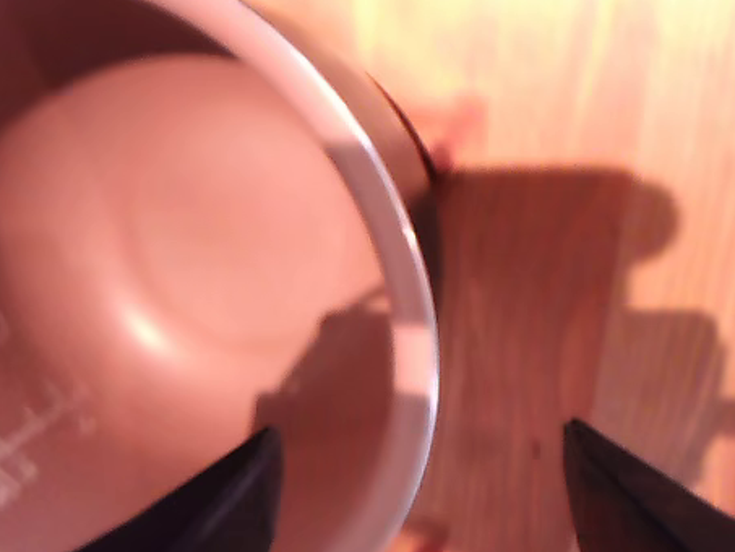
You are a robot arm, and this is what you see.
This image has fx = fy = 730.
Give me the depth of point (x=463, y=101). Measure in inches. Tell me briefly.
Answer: Somewhere near 9.5 inches.
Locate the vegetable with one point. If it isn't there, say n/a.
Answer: n/a
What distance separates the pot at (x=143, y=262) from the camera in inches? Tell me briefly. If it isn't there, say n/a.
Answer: Looks like 10.9 inches.
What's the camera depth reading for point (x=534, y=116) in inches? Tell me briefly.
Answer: Roughly 9.4 inches from the viewpoint.
